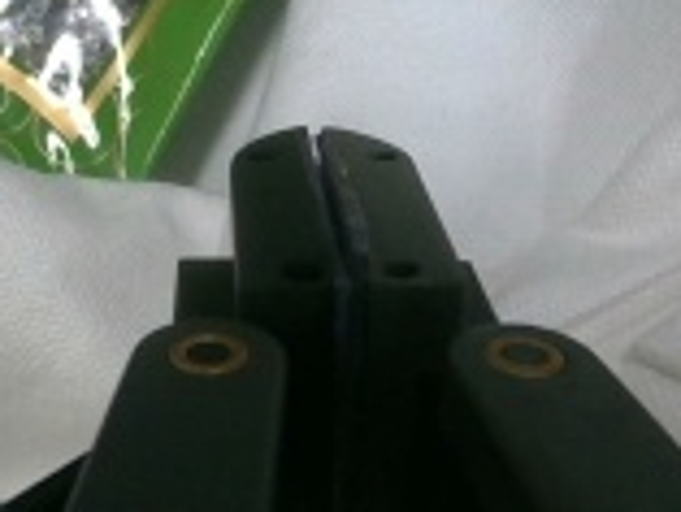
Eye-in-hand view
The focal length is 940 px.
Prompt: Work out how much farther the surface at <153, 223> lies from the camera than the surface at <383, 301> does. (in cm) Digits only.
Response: 2.6

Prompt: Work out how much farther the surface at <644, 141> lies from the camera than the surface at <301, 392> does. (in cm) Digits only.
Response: 3.2

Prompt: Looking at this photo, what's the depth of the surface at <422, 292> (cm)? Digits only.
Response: 8.4

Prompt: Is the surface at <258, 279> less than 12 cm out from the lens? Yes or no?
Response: yes

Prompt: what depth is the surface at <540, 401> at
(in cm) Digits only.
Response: 7.4

